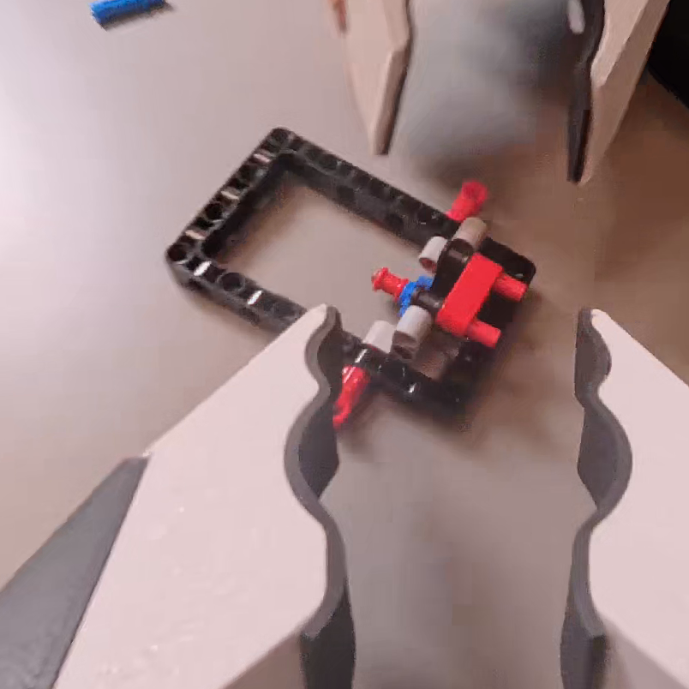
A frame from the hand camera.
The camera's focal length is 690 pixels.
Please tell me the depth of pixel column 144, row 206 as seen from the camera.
Approx. 0.212 m
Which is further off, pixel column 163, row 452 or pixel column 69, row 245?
Pixel column 69, row 245
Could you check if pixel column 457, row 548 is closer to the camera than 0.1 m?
Nope
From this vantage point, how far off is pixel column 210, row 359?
Approx. 0.190 m
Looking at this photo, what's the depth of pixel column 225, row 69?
Approx. 0.240 m
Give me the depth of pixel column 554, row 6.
Approx. 0.270 m
